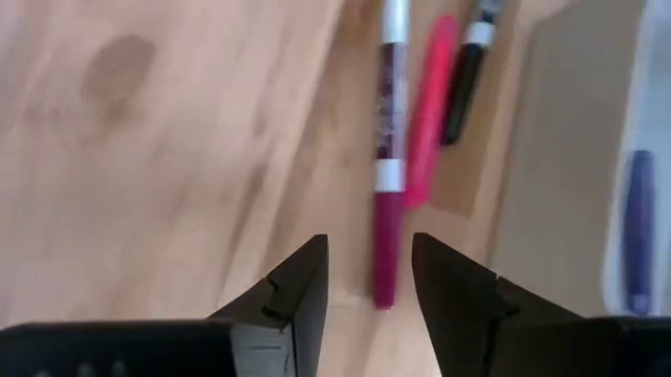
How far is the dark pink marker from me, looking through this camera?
In this image, the depth of the dark pink marker is roughly 13.5 centimeters.

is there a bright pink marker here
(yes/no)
Yes

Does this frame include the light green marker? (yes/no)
No

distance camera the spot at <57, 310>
The range from the camera to the spot at <57, 310> is 10.7 centimeters.

